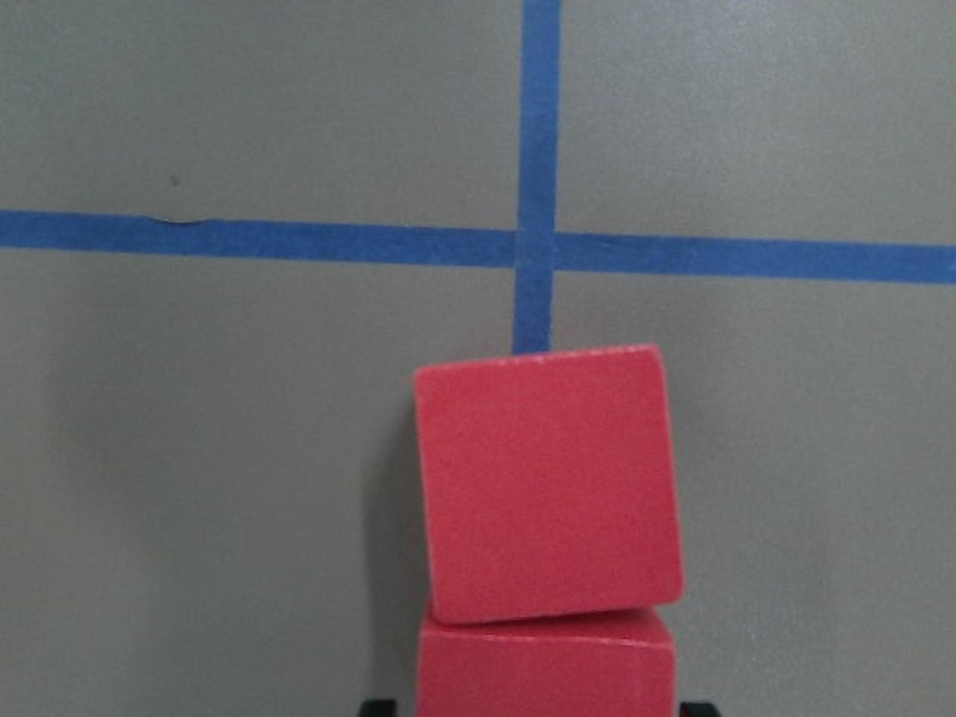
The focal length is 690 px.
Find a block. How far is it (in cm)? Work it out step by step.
Position in the image: (545, 447)
Edges: (537, 356), (560, 614)
Apparent size = sqrt((560 - 537)^2 + (614 - 356)^2) = 259 px
True size ≈ 5.1 cm
Depth = focal length * true size / apparent size = 690 * 5.1 / 259 = 13.6 cm
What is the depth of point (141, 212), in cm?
18.6
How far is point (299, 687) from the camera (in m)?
0.186
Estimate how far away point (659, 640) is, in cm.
13.4
